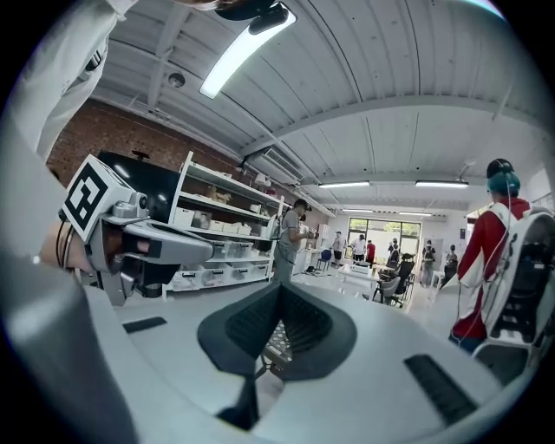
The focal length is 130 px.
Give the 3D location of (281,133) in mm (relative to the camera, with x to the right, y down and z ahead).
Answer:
(-9, -1407, 1917)

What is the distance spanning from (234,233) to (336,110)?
234.3cm

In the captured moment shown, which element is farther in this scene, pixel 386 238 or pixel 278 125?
pixel 386 238

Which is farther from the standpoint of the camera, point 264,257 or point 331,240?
point 331,240

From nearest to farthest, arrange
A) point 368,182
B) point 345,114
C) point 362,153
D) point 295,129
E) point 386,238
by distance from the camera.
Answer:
point 345,114
point 295,129
point 362,153
point 368,182
point 386,238

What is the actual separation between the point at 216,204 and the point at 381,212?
18.993ft

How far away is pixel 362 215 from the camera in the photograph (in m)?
5.011

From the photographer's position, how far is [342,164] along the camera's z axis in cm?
264.5

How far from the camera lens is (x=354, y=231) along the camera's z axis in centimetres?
517.1

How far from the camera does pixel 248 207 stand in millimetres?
2945

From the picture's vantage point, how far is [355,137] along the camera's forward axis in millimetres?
1785

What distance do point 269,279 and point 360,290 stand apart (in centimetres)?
183.4

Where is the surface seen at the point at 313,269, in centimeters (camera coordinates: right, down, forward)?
(104.5, 168.7, 407.1)

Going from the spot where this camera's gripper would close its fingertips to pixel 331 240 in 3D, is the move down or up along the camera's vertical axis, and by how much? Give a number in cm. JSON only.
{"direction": "down", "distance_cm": 92.0}

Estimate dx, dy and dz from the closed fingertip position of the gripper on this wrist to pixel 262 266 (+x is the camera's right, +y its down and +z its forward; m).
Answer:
(-0.390, 0.927, 2.414)

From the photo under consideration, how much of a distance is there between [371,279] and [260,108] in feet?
9.567

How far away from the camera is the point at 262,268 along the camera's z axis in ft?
8.264

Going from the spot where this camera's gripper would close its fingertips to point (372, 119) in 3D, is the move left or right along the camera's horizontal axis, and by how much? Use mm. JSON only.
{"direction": "right", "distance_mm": 1269}

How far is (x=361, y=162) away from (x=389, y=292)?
2472 mm

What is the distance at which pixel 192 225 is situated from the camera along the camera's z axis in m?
1.578

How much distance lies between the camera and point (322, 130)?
6.067ft

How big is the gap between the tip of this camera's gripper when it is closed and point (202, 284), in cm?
211.1

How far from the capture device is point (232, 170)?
258.4cm

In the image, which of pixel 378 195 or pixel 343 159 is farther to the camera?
pixel 378 195

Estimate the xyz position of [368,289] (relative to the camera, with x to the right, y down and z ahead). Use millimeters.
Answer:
(1290, 1052, 1574)

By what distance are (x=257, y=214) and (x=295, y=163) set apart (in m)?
1.620

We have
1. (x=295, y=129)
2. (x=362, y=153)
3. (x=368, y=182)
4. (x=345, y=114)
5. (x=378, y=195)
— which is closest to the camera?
(x=345, y=114)
